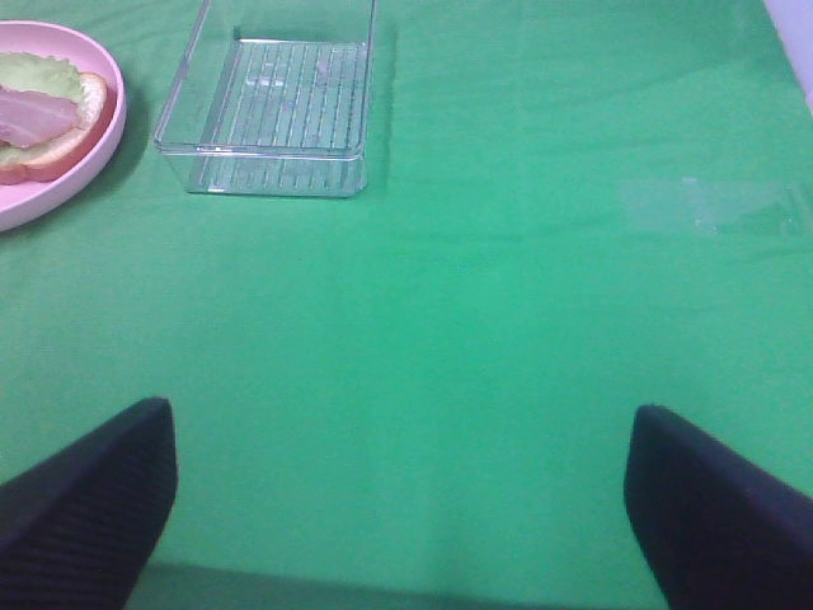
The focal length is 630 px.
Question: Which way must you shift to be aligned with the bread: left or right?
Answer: left

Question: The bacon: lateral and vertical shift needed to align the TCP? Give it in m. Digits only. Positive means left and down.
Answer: (+0.243, -0.022)

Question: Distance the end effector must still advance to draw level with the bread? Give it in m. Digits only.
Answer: 0.322

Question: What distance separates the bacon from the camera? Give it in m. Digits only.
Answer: 0.431

